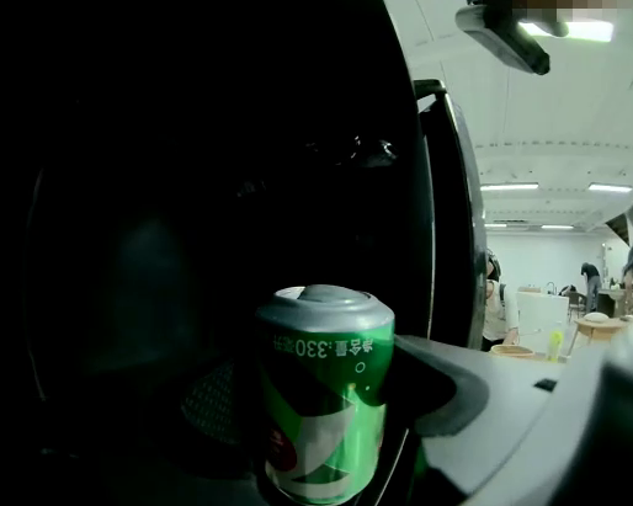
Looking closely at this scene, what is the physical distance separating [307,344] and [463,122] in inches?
11.05

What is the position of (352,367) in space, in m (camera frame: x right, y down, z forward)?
(0.018, 0.056, 0.082)

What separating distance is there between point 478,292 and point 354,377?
0.142 m

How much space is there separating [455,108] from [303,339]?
0.275 metres

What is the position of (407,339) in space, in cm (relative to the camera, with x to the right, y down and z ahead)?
(5.3, 5.1, 9.8)

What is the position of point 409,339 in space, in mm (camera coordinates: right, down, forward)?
(54, 51, 97)

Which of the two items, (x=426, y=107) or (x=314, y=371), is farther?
(x=426, y=107)

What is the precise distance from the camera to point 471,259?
133 millimetres

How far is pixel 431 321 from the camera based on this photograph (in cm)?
14.6

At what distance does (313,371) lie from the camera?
81 mm

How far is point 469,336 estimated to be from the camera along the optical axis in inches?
5.31

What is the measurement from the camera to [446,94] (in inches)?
5.87

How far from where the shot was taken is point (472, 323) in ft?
0.435

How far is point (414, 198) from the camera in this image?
15.6cm

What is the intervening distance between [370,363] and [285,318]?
0.049 m

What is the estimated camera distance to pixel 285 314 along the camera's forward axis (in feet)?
0.299

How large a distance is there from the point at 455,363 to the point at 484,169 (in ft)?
14.055

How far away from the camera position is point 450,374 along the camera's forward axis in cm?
6.3

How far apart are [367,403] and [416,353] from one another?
0.039 metres
